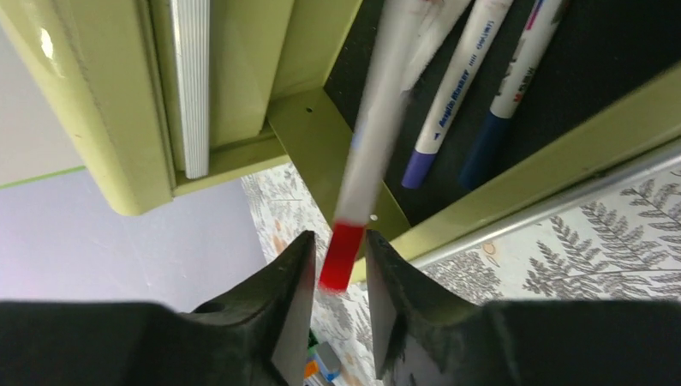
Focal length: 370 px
**Question:** How far from the camera would you say the surface at column 529, row 126 is?
(a) 41 millimetres (b) 162 millimetres (c) 82 millimetres (d) 21 millimetres
**Answer:** (b) 162 millimetres

**Question:** Give me the range from the camera to the surface at column 182, row 208.
(a) 734 millimetres (b) 127 millimetres (c) 227 millimetres (d) 408 millimetres
**Answer:** (a) 734 millimetres

**Question:** Depth-wise, which is further back, the surface at column 502, row 81 or the surface at column 112, row 60?
(a) the surface at column 112, row 60 (b) the surface at column 502, row 81
**Answer:** (b) the surface at column 502, row 81

**Question:** Work out how far the surface at column 600, row 261 is from the camera's viewpoint.
(a) 164 millimetres (b) 1353 millimetres (c) 670 millimetres (d) 331 millimetres
**Answer:** (a) 164 millimetres

**Question:** Estimate the true distance between the surface at column 112, row 60 and the surface at column 267, row 59.
(a) 81 millimetres (b) 173 millimetres (c) 118 millimetres (d) 55 millimetres
**Answer:** (a) 81 millimetres

**Question:** Looking at this photo, what's the depth of the surface at column 267, row 59?
(a) 185 millimetres (b) 131 millimetres (c) 260 millimetres
**Answer:** (a) 185 millimetres

**Question:** How far is the surface at column 600, row 261 away from the surface at column 596, row 295?
**Answer:** 19 millimetres.

